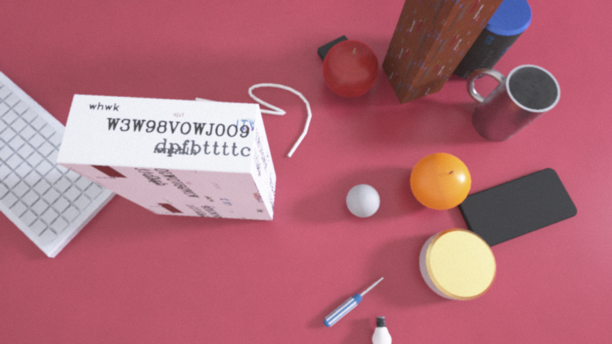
What distance is there between the phone near (518,207) and the ball near (363,201) in inches?
8.5 in
How much distance separates the camera from the can near (457,264) in inches?
17.5 in
what is distance between the can near (457,264) and the surface at (580,42)
(in inches)
16.7 in
Quick one: depth of the surface at (287,276) in inches?
18.6 in
